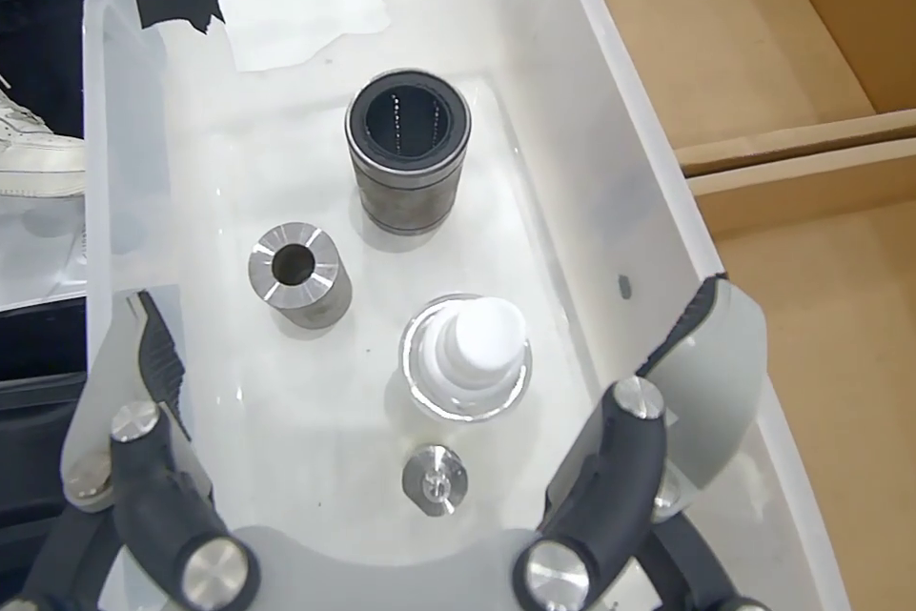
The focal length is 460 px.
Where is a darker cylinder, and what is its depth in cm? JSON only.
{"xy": [407, 125], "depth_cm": 21.1}
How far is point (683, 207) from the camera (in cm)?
14.1
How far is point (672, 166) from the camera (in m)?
0.145
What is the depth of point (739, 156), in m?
0.179
